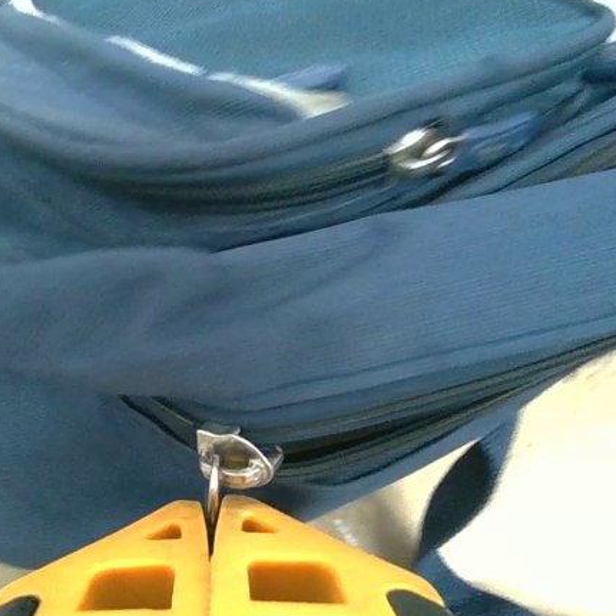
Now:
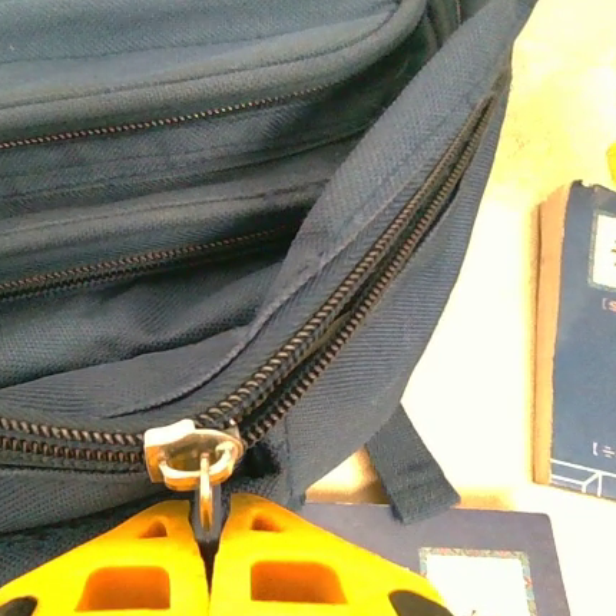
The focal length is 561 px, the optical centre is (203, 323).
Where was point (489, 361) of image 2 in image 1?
out of view
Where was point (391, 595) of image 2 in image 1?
on the gripper
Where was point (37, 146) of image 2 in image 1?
[401, 203]
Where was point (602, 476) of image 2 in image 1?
out of view
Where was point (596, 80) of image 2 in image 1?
out of view
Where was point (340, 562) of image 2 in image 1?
on the gripper
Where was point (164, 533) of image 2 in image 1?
on the gripper
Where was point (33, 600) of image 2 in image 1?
on the gripper
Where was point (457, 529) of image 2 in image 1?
out of view
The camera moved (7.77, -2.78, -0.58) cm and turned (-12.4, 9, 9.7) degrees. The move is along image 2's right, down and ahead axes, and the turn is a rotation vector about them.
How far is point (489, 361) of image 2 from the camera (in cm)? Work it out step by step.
Match in image 1: out of view, so can't triangulate
Depth by eye ~ 22.6 cm
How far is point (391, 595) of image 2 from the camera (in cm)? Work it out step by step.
Match in image 1: it moves with the camera, so can't triangulate
Depth by eye ~ 6.2 cm
